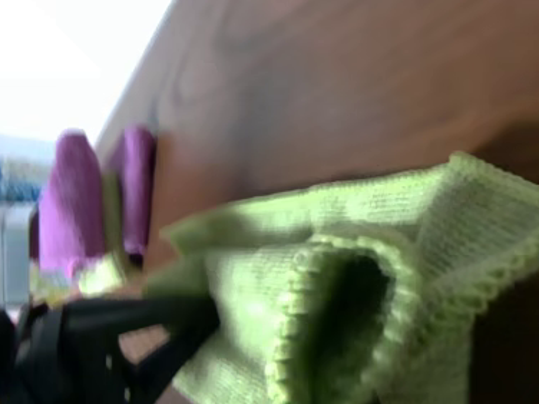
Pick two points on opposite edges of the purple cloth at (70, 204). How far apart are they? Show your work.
Actual size ≈ 6.4 cm
Endpoints: (39, 204), (102, 204)
Size in pixels = 102 - 39 = 63 px
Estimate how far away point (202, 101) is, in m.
0.341
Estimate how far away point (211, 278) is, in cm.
25.6
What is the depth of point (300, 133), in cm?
21.4
